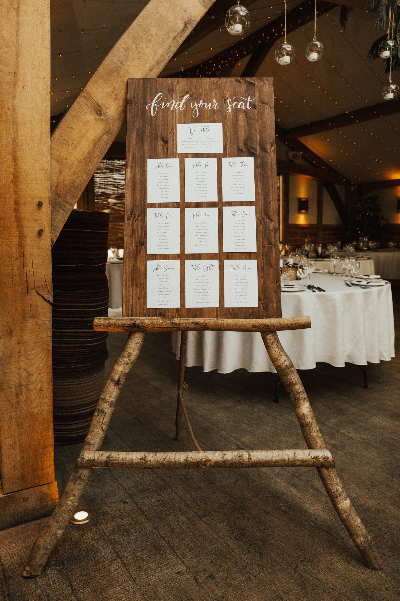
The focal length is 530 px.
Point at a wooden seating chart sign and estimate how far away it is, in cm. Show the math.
Position in the image: (200, 199)
Endpoints: (200, 78), (202, 316)
Apparent span = sqrt((202 - 200)^2 + (316 - 78)^2) = 238 px
True span ≈ 77.4 cm
Depth = focal length * true span / apparent span = 530 * 77.4 / 238 = 172.4 cm
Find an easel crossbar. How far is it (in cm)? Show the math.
Position in the image: (209, 460)
Endpoints: (77, 461), (333, 460)
Apparent span = sqrt((333 - 77)^2 + (461 - 460)^2) = 256 px
True span ≈ 76.3 cm
Depth = focal length * true span / apparent span = 530 * 76.3 / 256 = 158.0 cm
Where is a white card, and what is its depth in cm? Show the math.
Position in the image: (202, 284)
Endpoints: (201, 261), (203, 306)
Apparent span = sqrt((203 - 201)^2 + (306 - 261)^2) = 45 px
True span ≈ 14.5 cm
Depth = focal length * true span / apparent span = 530 * 14.5 / 45 = 170.8 cm
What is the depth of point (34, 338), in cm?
178.7
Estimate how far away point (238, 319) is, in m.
1.642
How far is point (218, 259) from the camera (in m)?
1.710
